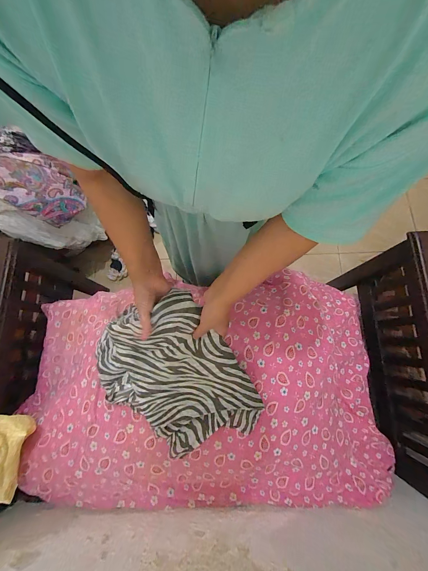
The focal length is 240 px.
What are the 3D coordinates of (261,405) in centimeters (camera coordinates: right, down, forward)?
(9.7, 24.4, 49.9)

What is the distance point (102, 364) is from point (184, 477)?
0.307 metres

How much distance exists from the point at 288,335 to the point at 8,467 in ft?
2.092

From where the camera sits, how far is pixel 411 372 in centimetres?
68.8

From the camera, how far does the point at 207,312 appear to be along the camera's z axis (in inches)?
16.75

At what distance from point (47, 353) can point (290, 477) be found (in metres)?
0.679

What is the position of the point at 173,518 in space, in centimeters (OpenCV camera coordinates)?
(-9.0, 51.6, 54.1)

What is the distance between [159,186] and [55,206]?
71.1 centimetres

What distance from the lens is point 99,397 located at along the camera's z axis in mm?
537

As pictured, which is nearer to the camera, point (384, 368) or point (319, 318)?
point (319, 318)

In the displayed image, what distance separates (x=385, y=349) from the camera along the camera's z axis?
0.778 meters

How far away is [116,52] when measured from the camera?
15.6 cm

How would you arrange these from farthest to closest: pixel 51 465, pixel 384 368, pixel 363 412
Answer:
pixel 384 368 > pixel 363 412 > pixel 51 465

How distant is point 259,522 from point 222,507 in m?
0.088

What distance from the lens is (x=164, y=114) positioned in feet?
0.627

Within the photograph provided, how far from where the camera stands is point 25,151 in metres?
0.759

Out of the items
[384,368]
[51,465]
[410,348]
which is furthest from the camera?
[384,368]

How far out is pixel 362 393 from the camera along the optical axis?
2.053 feet

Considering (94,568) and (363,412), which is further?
(363,412)

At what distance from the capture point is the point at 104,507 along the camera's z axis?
0.571 meters

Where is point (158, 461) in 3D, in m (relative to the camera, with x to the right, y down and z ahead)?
(-0.118, 0.375, 0.521)

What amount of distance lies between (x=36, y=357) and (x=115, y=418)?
0.413 metres
